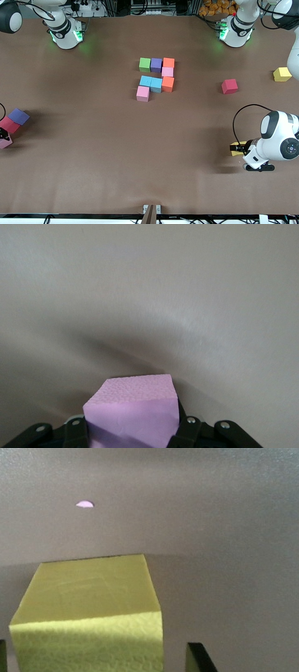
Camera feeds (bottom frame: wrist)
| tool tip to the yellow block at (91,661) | 4 cm. |
